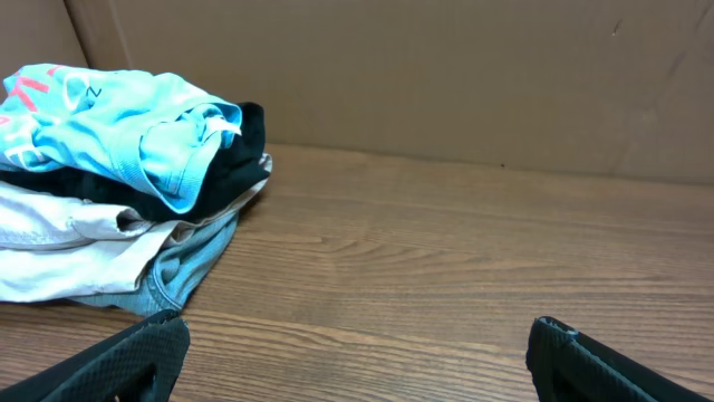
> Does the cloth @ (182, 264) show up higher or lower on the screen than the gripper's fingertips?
Higher.
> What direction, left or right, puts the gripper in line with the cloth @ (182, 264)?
left
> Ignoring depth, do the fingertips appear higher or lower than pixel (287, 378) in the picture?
Higher.
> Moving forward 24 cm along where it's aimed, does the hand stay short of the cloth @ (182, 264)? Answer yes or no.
No.
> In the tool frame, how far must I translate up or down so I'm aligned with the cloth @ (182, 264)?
Down: 11.7 cm.
